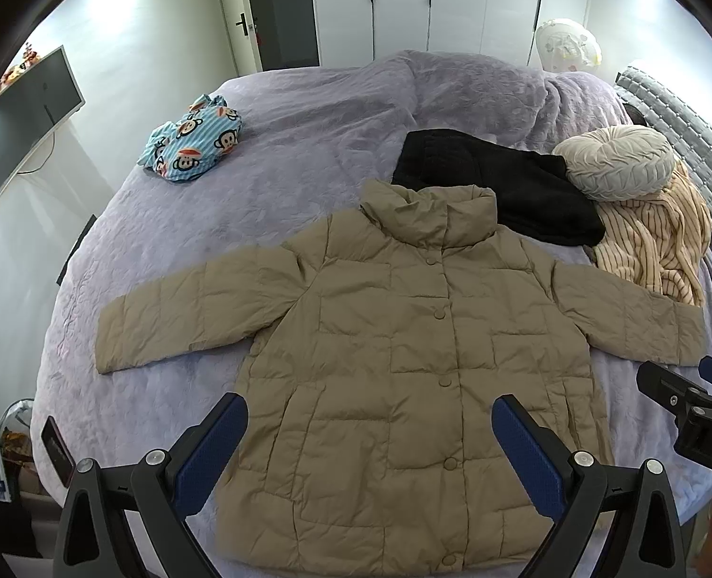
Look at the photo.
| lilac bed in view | True |
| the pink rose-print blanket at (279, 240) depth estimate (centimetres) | No pink rose-print blanket in this image |
